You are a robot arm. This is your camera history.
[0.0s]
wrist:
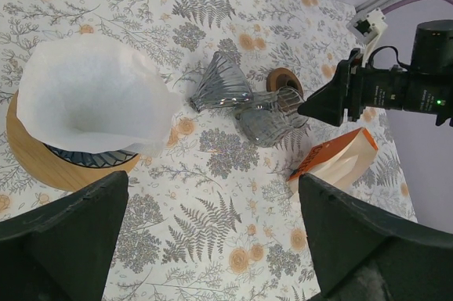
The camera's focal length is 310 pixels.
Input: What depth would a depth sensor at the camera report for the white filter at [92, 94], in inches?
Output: Along the camera's viewing axis, the white filter at [92, 94] is 10.1 in out.
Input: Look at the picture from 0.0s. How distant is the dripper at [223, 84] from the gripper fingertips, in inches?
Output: The dripper at [223, 84] lies roughly 14.1 in from the fingertips.
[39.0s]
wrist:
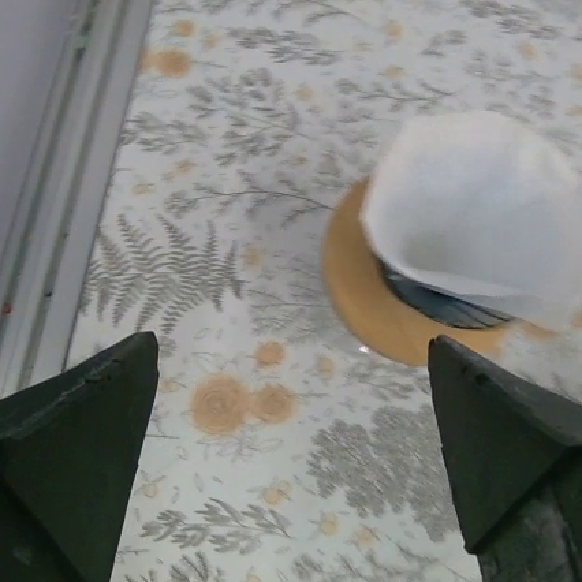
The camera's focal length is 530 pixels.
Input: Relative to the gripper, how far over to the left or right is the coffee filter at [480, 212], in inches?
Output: The left-right offset of the coffee filter at [480, 212] with respect to the end effector is 3.7 in right.
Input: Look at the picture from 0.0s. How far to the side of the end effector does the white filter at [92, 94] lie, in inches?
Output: For the fingers to line up with the white filter at [92, 94], the hand should shift 4.0 in left.
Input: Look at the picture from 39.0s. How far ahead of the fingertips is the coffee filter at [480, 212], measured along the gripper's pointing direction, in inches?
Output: The forward distance from the fingertips along the tool axis to the coffee filter at [480, 212] is 4.8 in.
